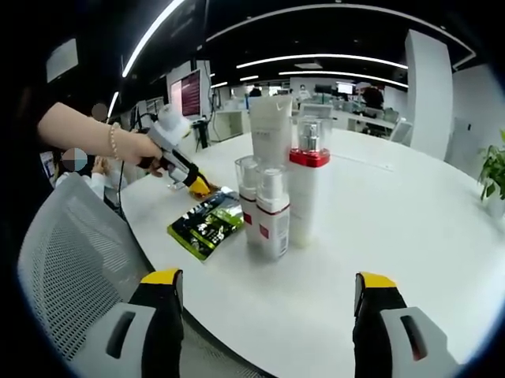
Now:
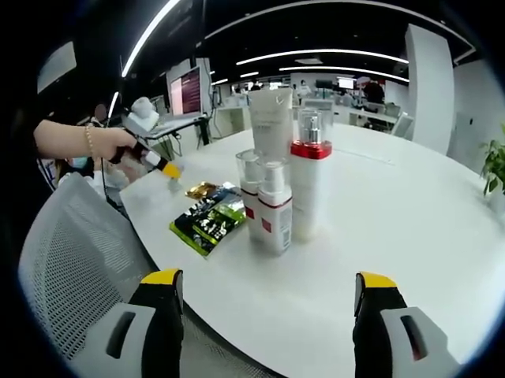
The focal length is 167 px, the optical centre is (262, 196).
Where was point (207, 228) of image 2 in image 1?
[204, 233]
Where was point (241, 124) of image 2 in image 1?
[239, 127]
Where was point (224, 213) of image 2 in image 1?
[222, 217]
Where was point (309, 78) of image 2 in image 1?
[309, 82]
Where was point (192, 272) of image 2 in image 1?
[190, 275]
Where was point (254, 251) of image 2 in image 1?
[251, 256]
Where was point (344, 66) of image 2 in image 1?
[343, 71]
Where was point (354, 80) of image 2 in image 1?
[353, 85]
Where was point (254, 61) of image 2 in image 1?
[254, 65]
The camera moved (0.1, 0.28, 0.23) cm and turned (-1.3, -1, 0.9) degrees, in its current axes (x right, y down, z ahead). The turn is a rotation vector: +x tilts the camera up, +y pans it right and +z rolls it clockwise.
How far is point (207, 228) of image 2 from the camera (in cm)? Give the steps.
Same point in image 1: (204, 233)
Lens distortion: small
Without the rotation = (204, 233) rotated by (1.3, 1, -0.9) degrees = (208, 230)
Shift in y = 230 − 228 = 2 px, too small to triangulate
Estimated depth ≈ 25.3 cm
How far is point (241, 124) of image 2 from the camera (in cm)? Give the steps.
Same point in image 1: (239, 127)
Lens distortion: too large to triangulate
Estimated depth ≈ 335.9 cm
